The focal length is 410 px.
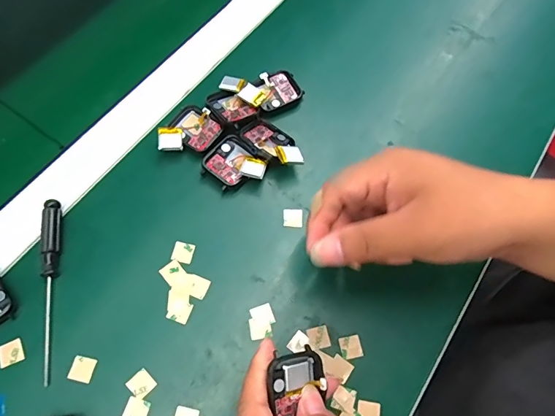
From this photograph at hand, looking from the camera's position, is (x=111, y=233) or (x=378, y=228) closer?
(x=378, y=228)

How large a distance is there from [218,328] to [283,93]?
0.701 feet

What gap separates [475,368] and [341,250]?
13.5cm

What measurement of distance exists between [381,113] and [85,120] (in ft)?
2.330

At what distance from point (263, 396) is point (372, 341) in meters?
0.108

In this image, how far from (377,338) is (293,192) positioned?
13.2cm

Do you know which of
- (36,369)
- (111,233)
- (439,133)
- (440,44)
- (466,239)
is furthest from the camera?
(440,44)

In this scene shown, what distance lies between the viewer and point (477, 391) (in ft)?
0.870

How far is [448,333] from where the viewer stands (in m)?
0.308

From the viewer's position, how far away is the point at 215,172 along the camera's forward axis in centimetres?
33.6

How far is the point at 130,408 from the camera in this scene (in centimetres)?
27.5

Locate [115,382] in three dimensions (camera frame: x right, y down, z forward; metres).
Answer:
(-0.112, 0.120, 0.281)

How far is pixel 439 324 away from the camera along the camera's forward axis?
311 mm

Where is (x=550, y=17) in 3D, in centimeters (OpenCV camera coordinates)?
(29.5, -20.6, 44.2)

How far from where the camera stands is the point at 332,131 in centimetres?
37.1

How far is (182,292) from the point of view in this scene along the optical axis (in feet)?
1.009

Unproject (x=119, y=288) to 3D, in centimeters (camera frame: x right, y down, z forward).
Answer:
(-11.9, 6.1, 30.7)

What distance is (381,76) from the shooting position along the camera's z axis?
394 mm

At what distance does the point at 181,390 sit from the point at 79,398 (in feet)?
0.220

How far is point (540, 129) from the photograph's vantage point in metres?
0.388

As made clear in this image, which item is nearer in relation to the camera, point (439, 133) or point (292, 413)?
point (292, 413)

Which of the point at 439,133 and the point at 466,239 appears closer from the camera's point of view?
the point at 466,239

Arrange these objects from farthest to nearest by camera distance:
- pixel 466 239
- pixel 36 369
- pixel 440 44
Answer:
pixel 440 44
pixel 36 369
pixel 466 239
